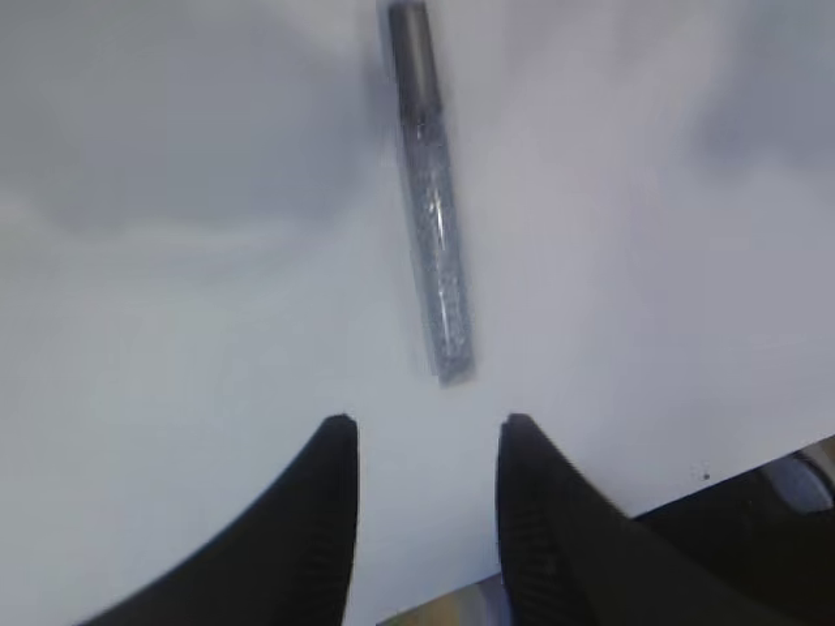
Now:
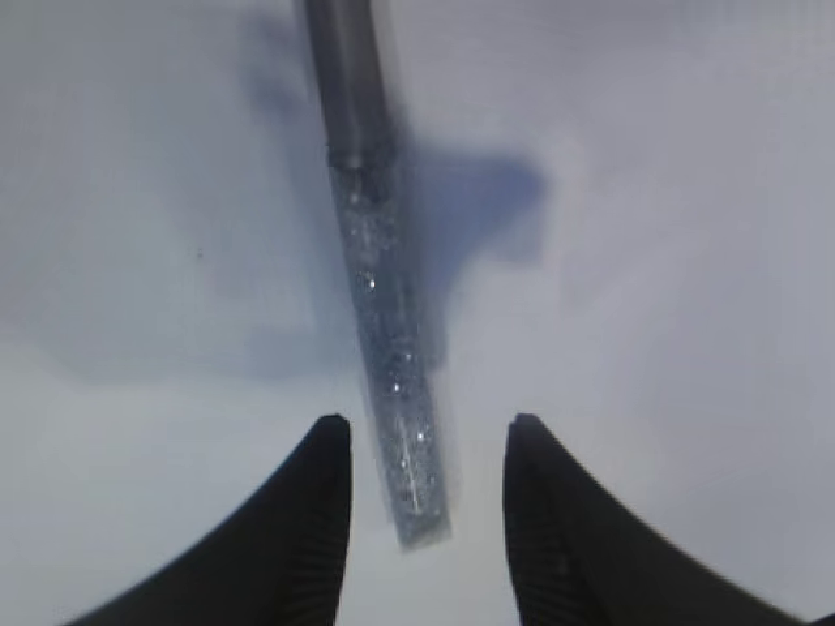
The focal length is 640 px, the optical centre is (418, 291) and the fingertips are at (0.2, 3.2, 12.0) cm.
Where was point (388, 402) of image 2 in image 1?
[431, 273]
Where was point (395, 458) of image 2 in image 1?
[436, 311]
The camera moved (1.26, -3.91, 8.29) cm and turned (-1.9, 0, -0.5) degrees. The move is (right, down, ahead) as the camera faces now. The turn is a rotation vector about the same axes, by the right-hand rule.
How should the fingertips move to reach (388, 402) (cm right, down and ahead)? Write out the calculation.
In image 1: (431, 273)
Lens distortion: small
With the camera's turn undone = (431, 273) rotated by (1.9, 0, 0.5) degrees = (431, 252)
Disparity in y = 252 − 402 = -150 px
Pixels from centre = 252 − 291 = -39 px
Depth = (focal length × move down − pixels from centre × move ahead) ÷ disparity = (640 × (-3.91) − (-39) × 8.29) ÷ (-150) = (-2502.4 − (-323.31)) ÷ (-150) = -2179.09 ÷ (-150) = 14.5 cm
Right of the camera = (x − centre x) × depth ÷ focal length = (388 − 418) × 14.5 ÷ 640 = -0.7 cm
Down from the camera = (y − centre y) × depth ÷ focal length = (402 − 291) × 14.5 ÷ 640 = 2.5 cm
From the fingertips = (right, down, depth) − fingertips = (-0.7, 2.5, 14.5) − (0.2, 3.2, 12.0) = (-0.9, -0.7, 2.5) cm
Between the fingers? no
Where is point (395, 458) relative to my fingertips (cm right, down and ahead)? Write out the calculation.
In image 1: (436, 311)
Lens distortion: small
With the camera's turn undone = (436, 311) rotated by (1.9, 0, 0.5) degrees = (436, 290)
Disparity in y = 290 − 458 = -168 px
Pixels from centre = 290 − 291 = -1 px
Depth = (focal length × move down − pixels from centre × move ahead) ÷ disparity = (640 × (-3.91) − (-1) × 8.29) ÷ (-168) = (-2502.4 − (-8.29)) ÷ (-168) = -2494.11 ÷ (-168) = 14.8 cm
Right of the camera = (x − centre x) × depth ÷ focal length = (395 − 418) × 14.8 ÷ 640 = -0.5 cm
Down from the camera = (y − centre y) × depth ÷ focal length = (458 − 291) × 14.8 ÷ 640 = 3.9 cm
From the fingertips = (right, down, depth) − fingertips = (-0.5, 3.9, 14.8) − (0.2, 3.2, 12.0) = (-0.7, 0.7, 2.8) cm
Between the fingers? no
